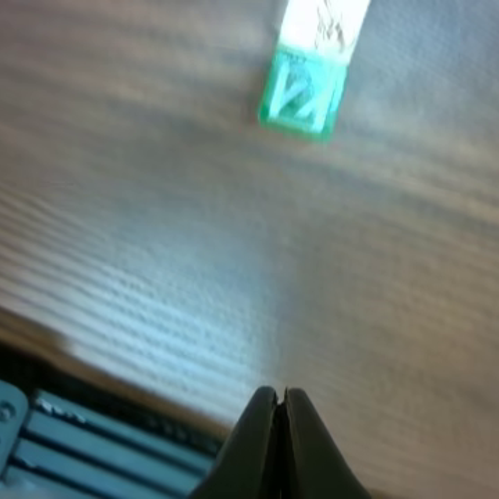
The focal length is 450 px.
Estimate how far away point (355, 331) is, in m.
0.241
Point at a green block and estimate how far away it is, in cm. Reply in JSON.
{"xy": [305, 81], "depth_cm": 17.2}
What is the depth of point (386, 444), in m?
0.264
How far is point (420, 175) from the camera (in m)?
0.215
